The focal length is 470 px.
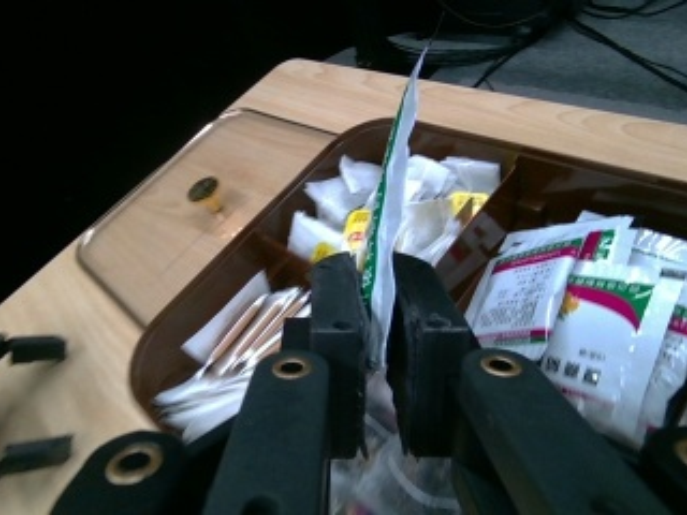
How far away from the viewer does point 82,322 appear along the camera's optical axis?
0.405m

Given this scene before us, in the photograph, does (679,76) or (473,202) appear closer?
(473,202)

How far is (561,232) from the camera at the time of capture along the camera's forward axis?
263 millimetres

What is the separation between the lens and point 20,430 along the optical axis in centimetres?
35.1

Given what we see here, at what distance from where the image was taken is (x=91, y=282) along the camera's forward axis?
1.435 feet

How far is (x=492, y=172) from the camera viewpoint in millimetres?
300

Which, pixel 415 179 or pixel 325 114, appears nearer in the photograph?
pixel 415 179

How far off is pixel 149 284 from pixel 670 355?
37.4cm

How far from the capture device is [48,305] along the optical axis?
1.433ft

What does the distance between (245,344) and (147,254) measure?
0.664 feet

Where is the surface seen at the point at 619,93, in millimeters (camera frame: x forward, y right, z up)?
(1306, 764, 456)

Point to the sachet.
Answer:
(391,194)

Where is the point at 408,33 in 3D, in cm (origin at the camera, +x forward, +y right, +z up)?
(171.5, 24.0, 82.5)

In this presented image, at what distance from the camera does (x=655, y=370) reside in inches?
8.08

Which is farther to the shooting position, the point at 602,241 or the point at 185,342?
the point at 185,342

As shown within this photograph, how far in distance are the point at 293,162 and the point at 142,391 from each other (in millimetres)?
259

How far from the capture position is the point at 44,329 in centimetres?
41.8

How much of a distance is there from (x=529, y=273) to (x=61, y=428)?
0.344 meters
